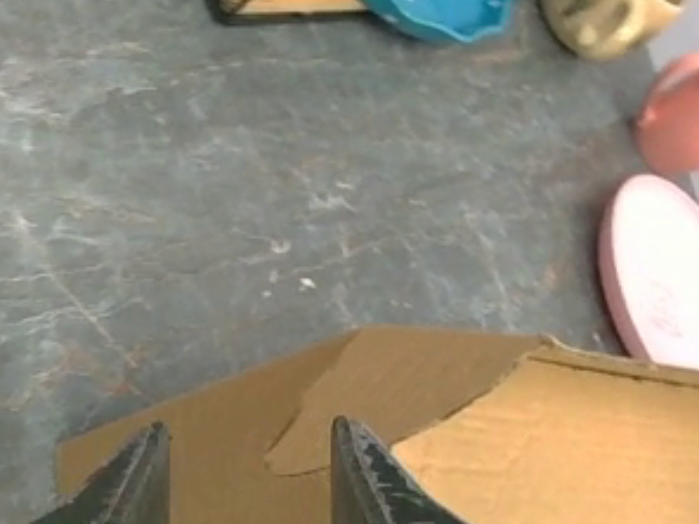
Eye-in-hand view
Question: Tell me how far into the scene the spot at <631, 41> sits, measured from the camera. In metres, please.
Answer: 0.737 metres, roughly.

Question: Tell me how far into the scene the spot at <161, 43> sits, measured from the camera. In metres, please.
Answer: 0.489 metres, roughly.

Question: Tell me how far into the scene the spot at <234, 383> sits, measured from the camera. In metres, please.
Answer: 0.273 metres, roughly.

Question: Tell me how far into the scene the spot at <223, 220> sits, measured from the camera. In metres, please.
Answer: 0.473 metres, roughly.

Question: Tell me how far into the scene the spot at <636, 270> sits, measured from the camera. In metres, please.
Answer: 0.733 metres, roughly.

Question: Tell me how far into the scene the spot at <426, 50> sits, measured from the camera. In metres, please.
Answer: 0.658 metres, roughly.

